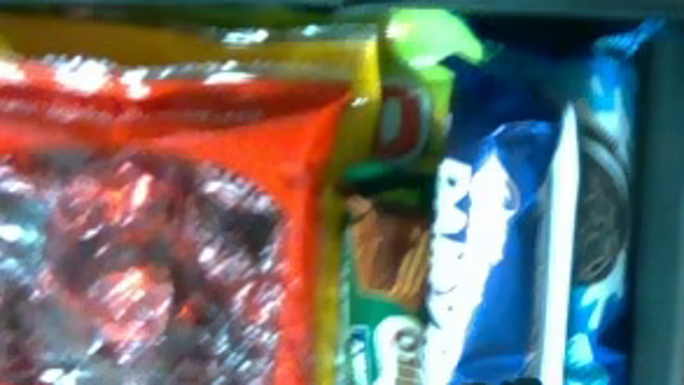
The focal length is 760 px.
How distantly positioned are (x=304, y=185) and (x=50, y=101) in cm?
6.1

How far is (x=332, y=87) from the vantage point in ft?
0.620

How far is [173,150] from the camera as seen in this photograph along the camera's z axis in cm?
18.5

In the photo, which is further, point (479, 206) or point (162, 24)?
point (162, 24)

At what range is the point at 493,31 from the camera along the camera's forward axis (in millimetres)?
194

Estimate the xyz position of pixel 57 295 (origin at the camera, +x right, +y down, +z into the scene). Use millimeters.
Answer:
(-64, 24, 192)

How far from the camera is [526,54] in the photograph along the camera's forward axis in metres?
0.188

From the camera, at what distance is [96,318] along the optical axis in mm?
191

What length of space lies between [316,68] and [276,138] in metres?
0.021

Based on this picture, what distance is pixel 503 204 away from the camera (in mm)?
179

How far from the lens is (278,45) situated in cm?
19.6

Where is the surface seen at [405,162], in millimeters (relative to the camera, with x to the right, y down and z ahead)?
(18, -8, 209)

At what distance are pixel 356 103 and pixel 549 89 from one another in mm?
50

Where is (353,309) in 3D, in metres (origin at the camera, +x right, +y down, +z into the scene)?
(0.004, 0.029, 0.197)

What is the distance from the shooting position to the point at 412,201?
0.665 feet

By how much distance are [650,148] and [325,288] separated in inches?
3.55

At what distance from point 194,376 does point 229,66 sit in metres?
0.074

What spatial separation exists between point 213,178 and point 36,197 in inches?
1.58

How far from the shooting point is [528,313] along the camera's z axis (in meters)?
0.187
